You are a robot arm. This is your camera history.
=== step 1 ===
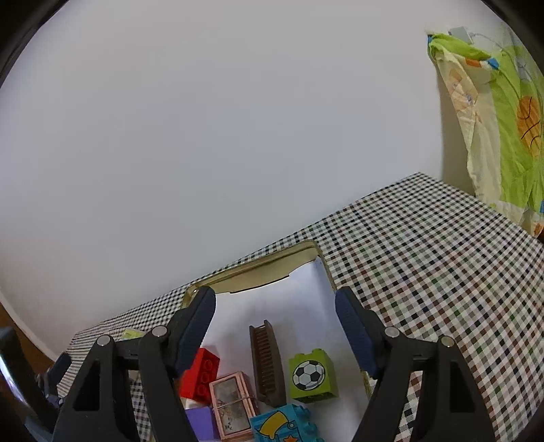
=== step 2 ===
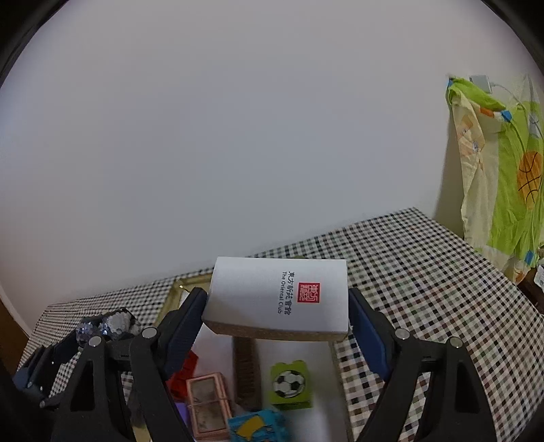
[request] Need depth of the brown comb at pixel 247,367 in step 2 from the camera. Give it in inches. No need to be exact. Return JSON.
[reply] {"result_in": 7}
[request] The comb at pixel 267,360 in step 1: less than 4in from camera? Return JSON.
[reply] {"result": false}
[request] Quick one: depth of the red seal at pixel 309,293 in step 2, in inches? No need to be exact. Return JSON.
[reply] {"result_in": 4}
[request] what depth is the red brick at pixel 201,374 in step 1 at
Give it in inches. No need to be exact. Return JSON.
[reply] {"result_in": 7}
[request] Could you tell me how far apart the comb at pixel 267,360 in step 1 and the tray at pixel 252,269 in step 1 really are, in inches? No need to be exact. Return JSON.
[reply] {"result_in": 6}
